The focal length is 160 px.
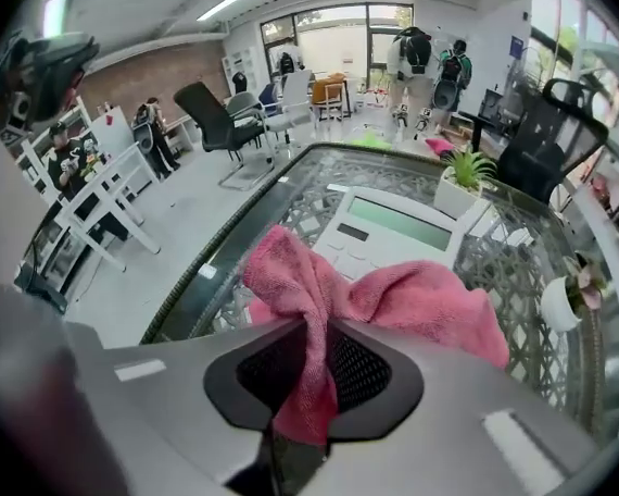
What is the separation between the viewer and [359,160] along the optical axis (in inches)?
11.00

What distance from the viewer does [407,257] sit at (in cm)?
12.3

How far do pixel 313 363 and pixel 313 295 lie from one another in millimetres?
47

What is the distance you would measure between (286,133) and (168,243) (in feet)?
5.273

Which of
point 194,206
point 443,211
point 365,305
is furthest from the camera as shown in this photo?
point 194,206

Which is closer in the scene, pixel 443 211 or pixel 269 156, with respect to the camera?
pixel 443 211

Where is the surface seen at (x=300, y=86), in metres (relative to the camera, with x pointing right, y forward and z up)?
(-0.111, 1.161, 1.566)

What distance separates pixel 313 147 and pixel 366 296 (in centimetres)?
33.4

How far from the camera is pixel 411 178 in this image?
9.33 inches

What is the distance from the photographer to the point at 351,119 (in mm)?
2425

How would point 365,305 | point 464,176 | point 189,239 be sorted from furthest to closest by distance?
point 189,239 → point 464,176 → point 365,305

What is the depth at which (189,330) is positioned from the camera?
139mm

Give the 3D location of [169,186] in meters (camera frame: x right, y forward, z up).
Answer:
(-2.030, 1.852, 0.847)

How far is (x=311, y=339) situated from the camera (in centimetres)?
9.9

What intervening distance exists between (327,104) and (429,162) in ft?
8.281

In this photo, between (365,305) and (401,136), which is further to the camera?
(401,136)

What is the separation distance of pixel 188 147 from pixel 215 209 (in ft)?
8.880

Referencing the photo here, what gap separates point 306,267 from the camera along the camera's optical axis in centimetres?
10.8

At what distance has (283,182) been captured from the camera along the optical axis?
25.8 cm

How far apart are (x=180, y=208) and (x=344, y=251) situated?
2.009m

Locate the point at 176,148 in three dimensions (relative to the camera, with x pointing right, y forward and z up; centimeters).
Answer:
(-291.2, 259.2, 208.0)

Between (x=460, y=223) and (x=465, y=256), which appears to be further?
(x=465, y=256)

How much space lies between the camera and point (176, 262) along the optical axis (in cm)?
109.4
